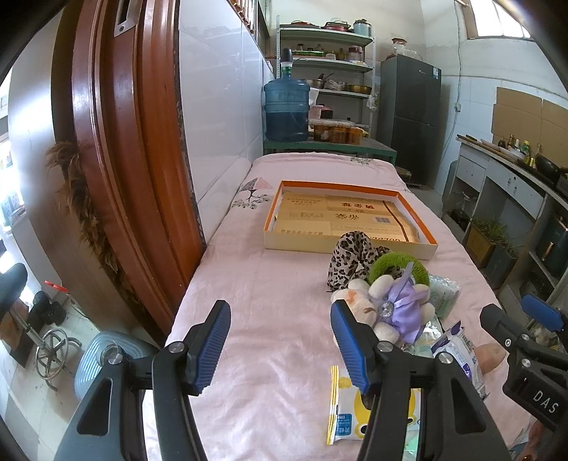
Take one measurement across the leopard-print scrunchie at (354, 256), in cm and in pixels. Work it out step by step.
Real span ≈ 8.3 cm
Edge pixels: (328, 286), (369, 238)
Span in the image = √((369 - 328)² + (286 - 238)²) = 63 px
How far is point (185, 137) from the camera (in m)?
0.274
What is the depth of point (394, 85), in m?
1.488
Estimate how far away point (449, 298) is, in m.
0.213
